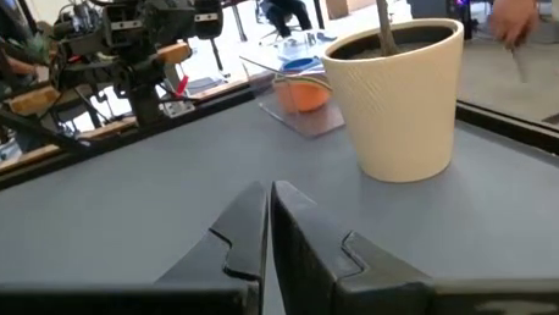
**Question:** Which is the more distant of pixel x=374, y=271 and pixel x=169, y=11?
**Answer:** pixel x=169, y=11

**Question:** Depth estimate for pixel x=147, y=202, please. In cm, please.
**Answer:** 46.5 centimeters

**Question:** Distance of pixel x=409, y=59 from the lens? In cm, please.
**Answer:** 34.0 centimeters

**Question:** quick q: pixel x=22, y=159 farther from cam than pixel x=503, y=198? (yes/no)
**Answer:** yes

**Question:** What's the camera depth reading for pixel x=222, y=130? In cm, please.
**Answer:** 60.7 centimeters

